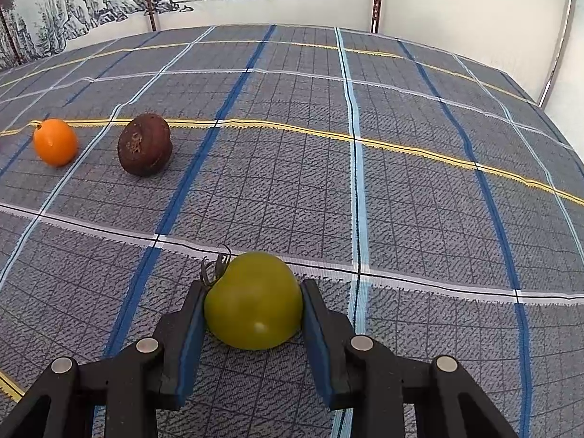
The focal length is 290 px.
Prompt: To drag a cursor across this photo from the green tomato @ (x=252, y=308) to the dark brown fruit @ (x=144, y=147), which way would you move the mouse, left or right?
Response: left

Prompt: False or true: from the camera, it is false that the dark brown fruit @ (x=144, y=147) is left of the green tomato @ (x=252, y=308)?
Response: false

